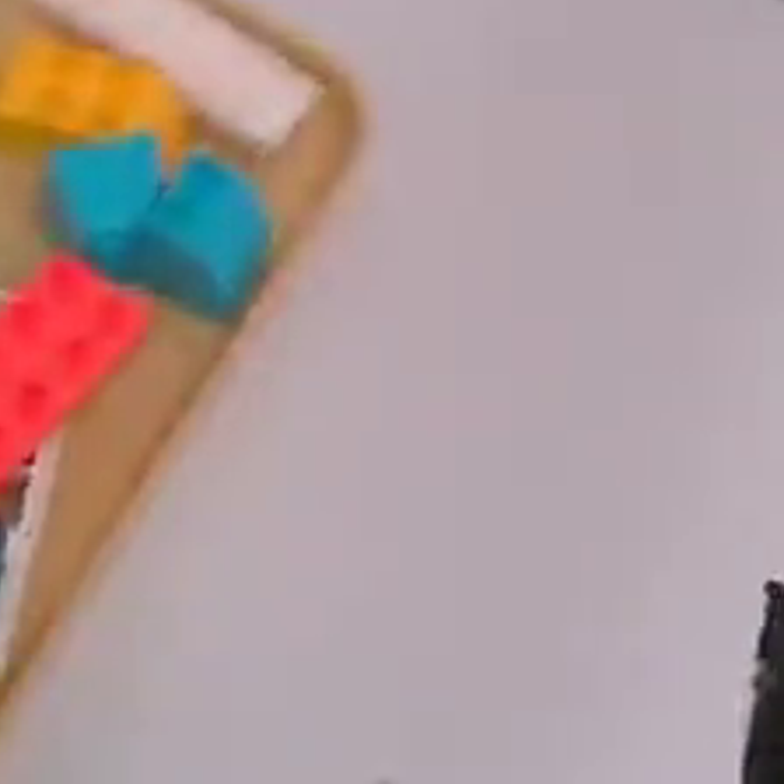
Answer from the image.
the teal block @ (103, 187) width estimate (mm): 30
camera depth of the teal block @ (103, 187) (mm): 377
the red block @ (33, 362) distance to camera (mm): 348
